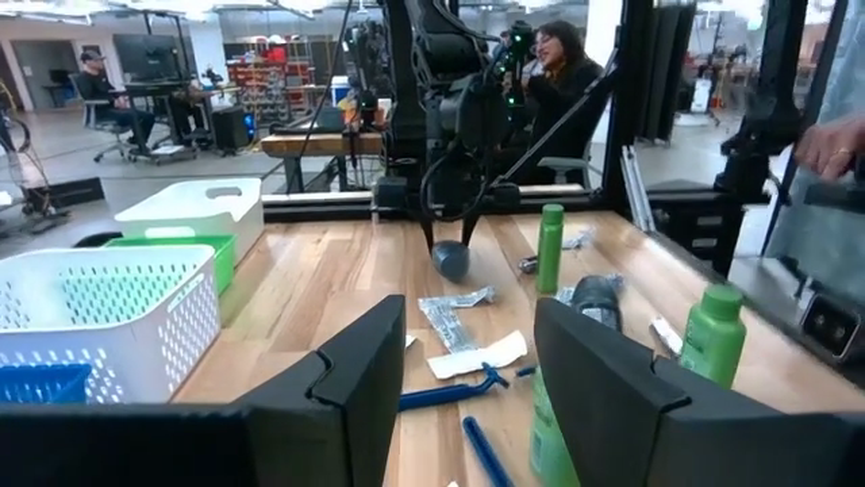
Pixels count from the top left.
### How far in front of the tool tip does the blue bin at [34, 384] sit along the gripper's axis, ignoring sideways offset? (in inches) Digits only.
5.9

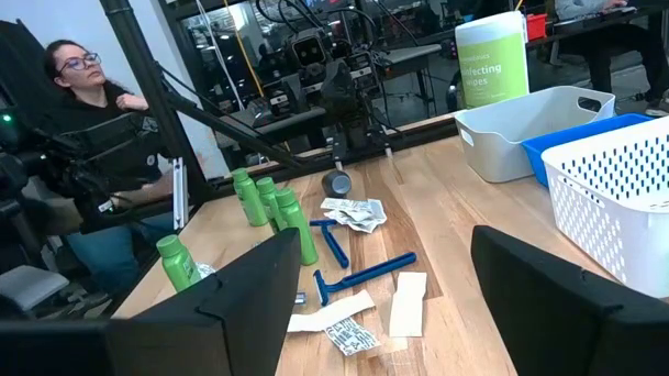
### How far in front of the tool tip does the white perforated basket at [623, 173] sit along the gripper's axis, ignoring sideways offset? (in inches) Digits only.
10.1

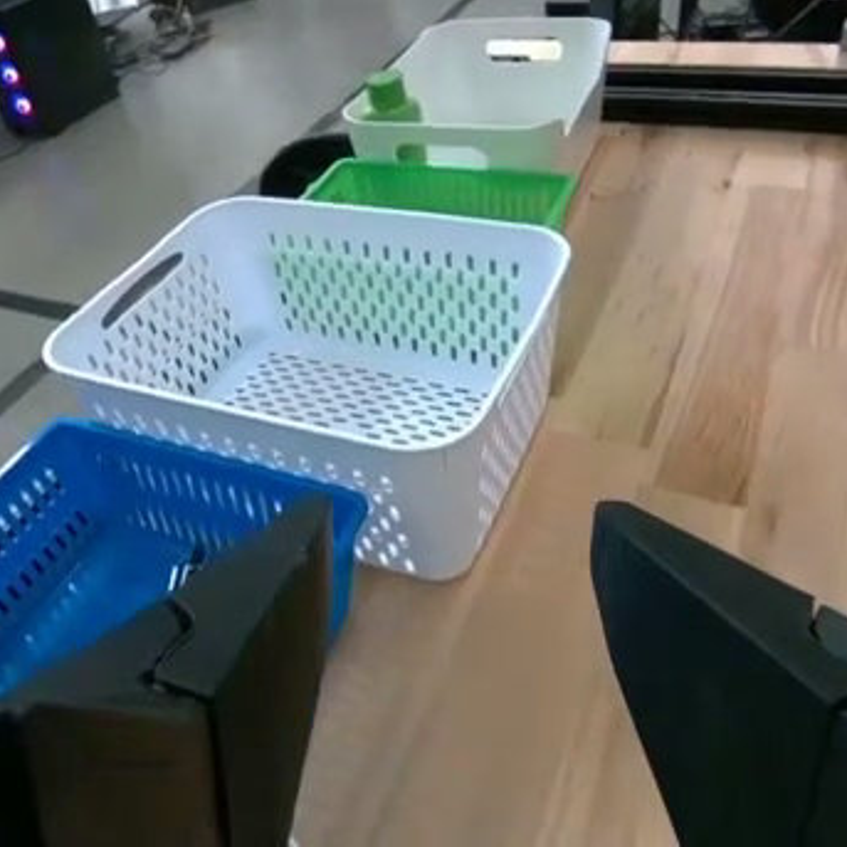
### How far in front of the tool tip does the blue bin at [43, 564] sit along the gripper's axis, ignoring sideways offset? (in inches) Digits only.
7.7

